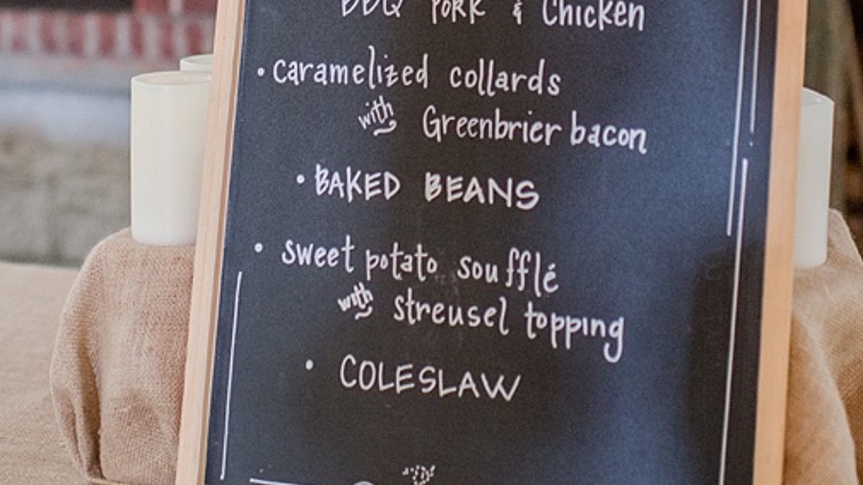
> What depth does the camera see the black chalkboard surface located at column 510, row 152 at?
(A) 1.09 m
(B) 1.62 m
(C) 0.74 m
(B)
> From this vantage point, how far off is the white pillar candle located at column 168, row 154?
(A) 0.35 m
(B) 0.78 m
(C) 3.72 m
(D) 1.70 m
(D)
> How far away does the spot at pixel column 645, row 55 sit from the point where this was shot?
(A) 0.77 m
(B) 1.60 m
(B)
> Is the spot at pixel column 327, row 449 in excess of 2.7 m from the lens?
(A) No
(B) Yes
(A)
> How far does the spot at pixel column 455, row 222 lie from the point of view of this shot?
(A) 0.99 m
(B) 2.67 m
(C) 4.39 m
(D) 1.62 m
(D)
